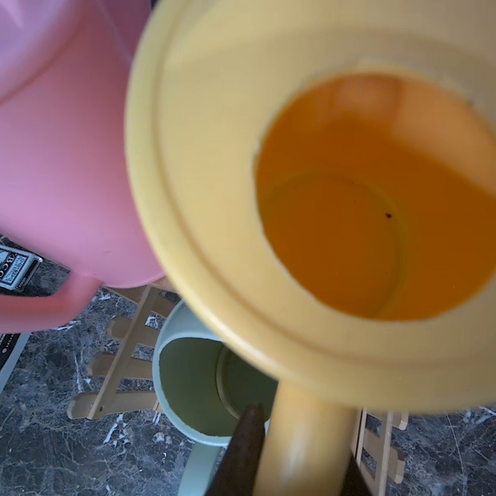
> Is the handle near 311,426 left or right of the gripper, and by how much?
right: 0.2 inches
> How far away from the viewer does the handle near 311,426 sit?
2.3 inches
